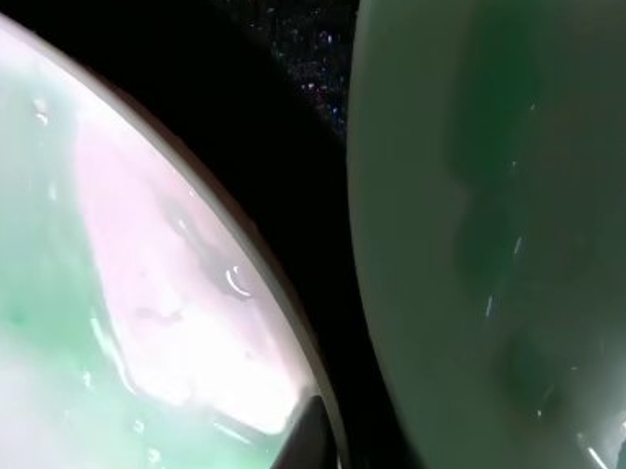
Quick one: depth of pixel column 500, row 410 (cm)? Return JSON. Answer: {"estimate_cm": 9}
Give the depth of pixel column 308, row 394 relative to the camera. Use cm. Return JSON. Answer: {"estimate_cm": 10}
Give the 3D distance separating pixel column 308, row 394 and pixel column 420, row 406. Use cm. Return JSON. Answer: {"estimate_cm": 2}
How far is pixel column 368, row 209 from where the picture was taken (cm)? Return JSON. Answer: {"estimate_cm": 9}
